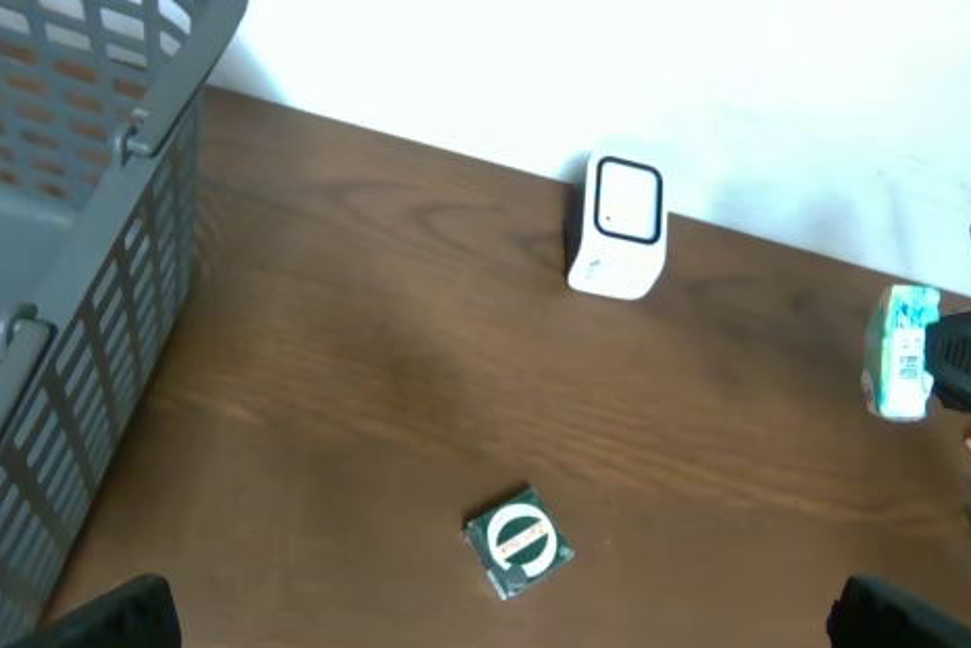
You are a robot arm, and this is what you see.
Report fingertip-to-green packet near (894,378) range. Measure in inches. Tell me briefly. Something like 14.5 in.
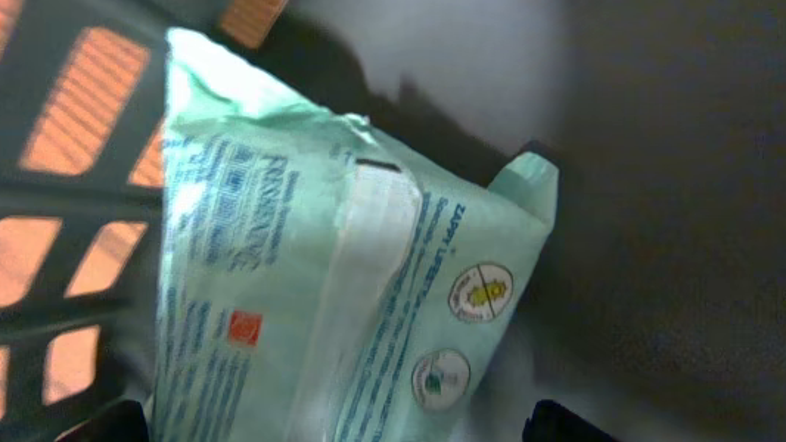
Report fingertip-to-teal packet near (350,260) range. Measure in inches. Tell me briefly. Something like 1.4 in.
